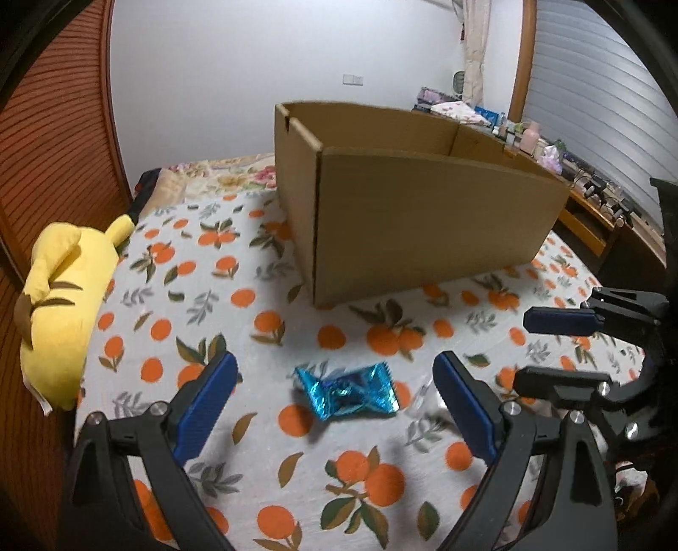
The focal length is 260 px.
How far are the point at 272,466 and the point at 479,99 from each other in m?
2.431

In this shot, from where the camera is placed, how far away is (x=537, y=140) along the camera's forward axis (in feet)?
3.661

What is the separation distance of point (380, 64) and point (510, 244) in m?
2.165

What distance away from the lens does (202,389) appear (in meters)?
0.078

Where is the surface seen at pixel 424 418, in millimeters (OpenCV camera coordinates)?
(58, 90, 147)

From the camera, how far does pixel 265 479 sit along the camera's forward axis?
0.112 metres

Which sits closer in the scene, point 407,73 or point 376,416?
point 376,416

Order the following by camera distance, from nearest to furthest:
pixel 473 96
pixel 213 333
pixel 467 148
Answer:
pixel 213 333, pixel 467 148, pixel 473 96

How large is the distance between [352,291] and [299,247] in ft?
0.198

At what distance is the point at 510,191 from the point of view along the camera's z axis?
0.171 m

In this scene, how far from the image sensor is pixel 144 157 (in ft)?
4.741

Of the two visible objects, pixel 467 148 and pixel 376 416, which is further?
pixel 467 148

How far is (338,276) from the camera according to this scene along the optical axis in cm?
18.7

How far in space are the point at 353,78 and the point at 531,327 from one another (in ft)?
7.179

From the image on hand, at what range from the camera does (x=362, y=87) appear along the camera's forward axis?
1674 millimetres

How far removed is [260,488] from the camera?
10.8 cm

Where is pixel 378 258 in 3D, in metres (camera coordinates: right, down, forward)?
(0.029, -0.017, 0.184)

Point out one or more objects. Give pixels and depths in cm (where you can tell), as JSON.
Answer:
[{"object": "orange-print bed sheet", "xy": [263, 466], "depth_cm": 11.8}, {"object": "cluttered wooden shelf", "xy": [593, 199]}, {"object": "shiny blue candy wrapper", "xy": [348, 392], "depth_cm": 14.1}, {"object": "open cardboard box", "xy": [424, 221], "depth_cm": 16.9}, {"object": "yellow plush toy", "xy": [64, 305]}]
